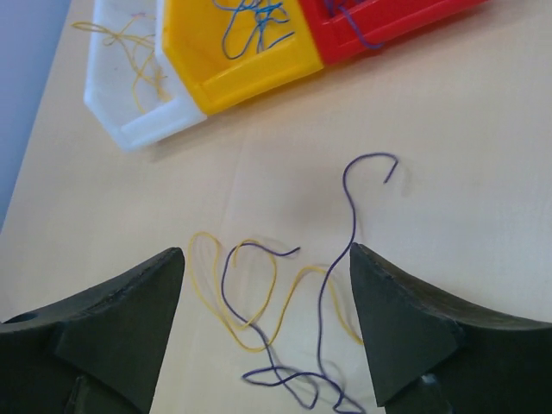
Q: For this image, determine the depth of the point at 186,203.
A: 34.7 cm.
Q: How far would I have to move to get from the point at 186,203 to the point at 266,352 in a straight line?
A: 16.6 cm.
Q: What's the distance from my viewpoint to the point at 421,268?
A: 21.6 cm.
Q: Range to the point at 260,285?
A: 28.0 cm.
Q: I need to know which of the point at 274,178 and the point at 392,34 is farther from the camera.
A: The point at 274,178.
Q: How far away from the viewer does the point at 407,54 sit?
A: 24.8 cm.
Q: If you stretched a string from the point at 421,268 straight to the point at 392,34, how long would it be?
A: 15.7 cm.
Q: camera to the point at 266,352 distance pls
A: 26.6 cm.
